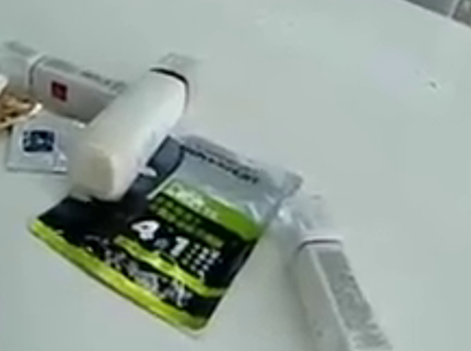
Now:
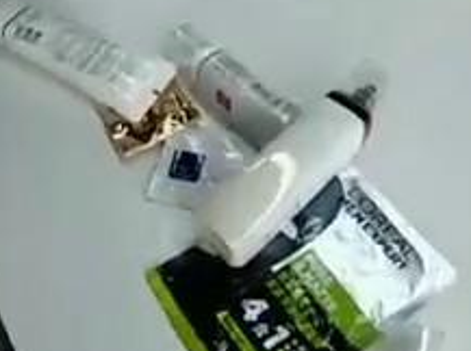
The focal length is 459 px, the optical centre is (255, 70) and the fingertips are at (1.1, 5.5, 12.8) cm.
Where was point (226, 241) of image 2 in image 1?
[112, 163]
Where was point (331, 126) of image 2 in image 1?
[157, 93]
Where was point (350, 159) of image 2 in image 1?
[176, 122]
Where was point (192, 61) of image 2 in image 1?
[22, 68]
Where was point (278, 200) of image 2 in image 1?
[134, 144]
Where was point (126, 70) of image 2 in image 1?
out of view
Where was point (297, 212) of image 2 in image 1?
[149, 159]
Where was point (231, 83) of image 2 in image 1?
[62, 75]
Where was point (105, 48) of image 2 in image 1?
out of view
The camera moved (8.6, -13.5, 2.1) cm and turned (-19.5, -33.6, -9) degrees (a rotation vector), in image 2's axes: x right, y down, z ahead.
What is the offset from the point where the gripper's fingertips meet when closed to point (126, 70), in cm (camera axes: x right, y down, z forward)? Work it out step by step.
In image 1: out of view, so can't triangulate
Depth by eye ≈ 34.4 cm
Right of the camera ≈ -9.9 cm
Down from the camera ≈ 0.0 cm
From the fingertips = (right, down, depth) - fingertips = (-9.9, 0.0, 34.4) - (1.1, 5.5, 12.8) = (-11.0, -5.5, 21.6) cm
Between the fingers? no
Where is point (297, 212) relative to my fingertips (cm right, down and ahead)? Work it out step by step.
In image 1: (149, 159)
Lens distortion: small
Corrected for the turn = (149, 159) rotated by (19.5, 33.6, 9) degrees = (429, 2)
Shift in y = 2 - 212 = -210 px
Pixels from centre = 2 - 70 = -68 px
Depth = (focal length · move down - pixels from centre · move ahead) / shift = (459 · (-13.5) - (-68) · 2.1) / (-210) = (-6196.5 - (-142.8)) / (-210) = -6053.7 / (-210) = 28.8 cm
Right of the camera ≈ 2.8 cm
Down from the camera ≈ 9.3 cm
From the fingertips = (right, down, depth) - fingertips = (2.8, 9.3, 28.8) - (1.1, 5.5, 12.8) = (1.7, 3.8, 16.0) cm
Between the fingers? no
